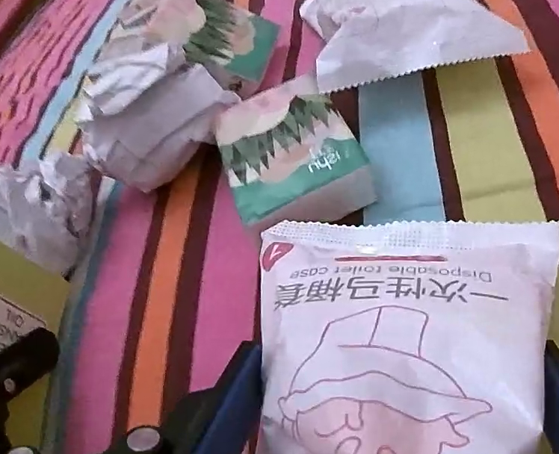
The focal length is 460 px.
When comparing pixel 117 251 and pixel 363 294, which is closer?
pixel 363 294

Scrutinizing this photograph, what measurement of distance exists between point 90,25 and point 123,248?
0.347 metres

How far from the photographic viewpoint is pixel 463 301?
0.305ft

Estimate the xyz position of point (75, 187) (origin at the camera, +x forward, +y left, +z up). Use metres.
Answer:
(0.209, 0.101, 0.019)

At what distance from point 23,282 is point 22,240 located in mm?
28

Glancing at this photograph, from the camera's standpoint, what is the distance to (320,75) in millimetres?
191

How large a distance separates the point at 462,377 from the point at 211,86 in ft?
0.568

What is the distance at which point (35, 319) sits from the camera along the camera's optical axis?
17.9cm

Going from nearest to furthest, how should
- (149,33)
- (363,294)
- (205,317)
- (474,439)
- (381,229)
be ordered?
(474,439) < (363,294) < (381,229) < (205,317) < (149,33)

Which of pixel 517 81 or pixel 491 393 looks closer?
pixel 491 393

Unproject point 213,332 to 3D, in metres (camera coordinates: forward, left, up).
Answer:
(0.172, 0.026, -0.040)

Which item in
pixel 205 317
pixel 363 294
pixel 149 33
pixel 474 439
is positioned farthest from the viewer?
pixel 149 33

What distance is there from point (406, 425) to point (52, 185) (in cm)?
19.4

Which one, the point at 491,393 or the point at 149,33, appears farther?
the point at 149,33

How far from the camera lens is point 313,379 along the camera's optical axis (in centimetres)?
8.6

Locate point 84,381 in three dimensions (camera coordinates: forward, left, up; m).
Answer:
(0.184, 0.091, -0.066)

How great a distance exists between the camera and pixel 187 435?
0.080 m

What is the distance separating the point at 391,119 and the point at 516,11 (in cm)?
11.2

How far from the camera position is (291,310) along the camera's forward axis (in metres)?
0.107

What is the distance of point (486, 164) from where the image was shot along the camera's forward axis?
0.547 feet

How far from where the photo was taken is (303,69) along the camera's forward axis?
241 millimetres

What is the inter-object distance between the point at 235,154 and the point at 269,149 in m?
0.016

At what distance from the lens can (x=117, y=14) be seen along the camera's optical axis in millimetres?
424
